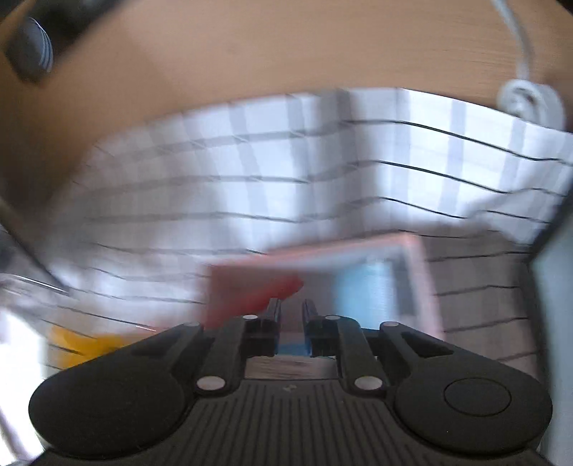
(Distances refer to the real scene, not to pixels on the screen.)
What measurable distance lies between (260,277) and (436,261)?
0.178m

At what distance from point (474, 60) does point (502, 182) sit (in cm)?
9.9

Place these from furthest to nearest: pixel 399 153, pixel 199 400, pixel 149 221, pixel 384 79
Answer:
pixel 149 221
pixel 399 153
pixel 384 79
pixel 199 400

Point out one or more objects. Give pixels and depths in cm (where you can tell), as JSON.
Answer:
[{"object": "red packet", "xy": [251, 290]}, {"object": "box", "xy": [412, 247], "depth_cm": 20.1}]

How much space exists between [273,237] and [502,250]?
248mm

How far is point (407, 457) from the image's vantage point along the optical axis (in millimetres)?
34

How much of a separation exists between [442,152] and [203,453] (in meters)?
0.228

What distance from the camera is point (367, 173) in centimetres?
22.1

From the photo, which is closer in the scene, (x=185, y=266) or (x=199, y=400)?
(x=199, y=400)

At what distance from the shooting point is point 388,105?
0.574 ft

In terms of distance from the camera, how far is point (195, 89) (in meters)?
0.182

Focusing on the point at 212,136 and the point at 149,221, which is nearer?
the point at 212,136

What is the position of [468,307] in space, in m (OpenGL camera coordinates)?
(0.174, -0.060, -0.217)

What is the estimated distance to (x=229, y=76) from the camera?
17.1 cm

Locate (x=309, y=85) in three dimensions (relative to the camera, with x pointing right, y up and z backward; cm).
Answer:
(1.3, 11.9, -17.2)

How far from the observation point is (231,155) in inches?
8.62

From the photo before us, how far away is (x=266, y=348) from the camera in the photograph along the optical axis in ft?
0.294

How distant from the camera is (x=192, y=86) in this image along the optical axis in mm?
180
